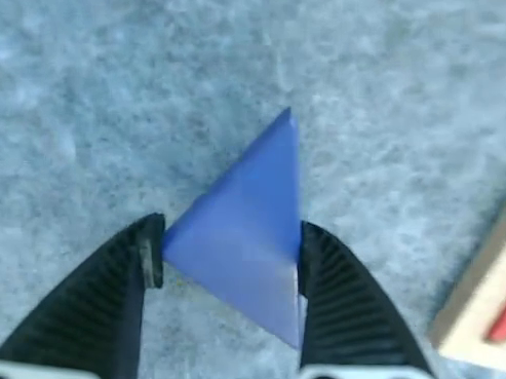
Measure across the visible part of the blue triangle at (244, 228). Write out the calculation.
Actual size ~ 3.3 cm
Edge pixels: (167, 229), (299, 228)
Size in pixels = sqrt((299 - 167)**2 + (229 - 228)**2) = 132 px
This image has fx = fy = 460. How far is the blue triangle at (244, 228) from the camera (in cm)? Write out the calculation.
Depth = focal length * actual size / size in pixels = 460 * 3.3 / 132 = 11.5 cm
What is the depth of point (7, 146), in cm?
12.4
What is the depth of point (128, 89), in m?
0.118
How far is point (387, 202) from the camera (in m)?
0.130
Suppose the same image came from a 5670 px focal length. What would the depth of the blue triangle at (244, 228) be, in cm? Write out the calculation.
Depth = focal length * actual size / size in pixels = 5670 * 3.3 / 132 = 141.8 cm
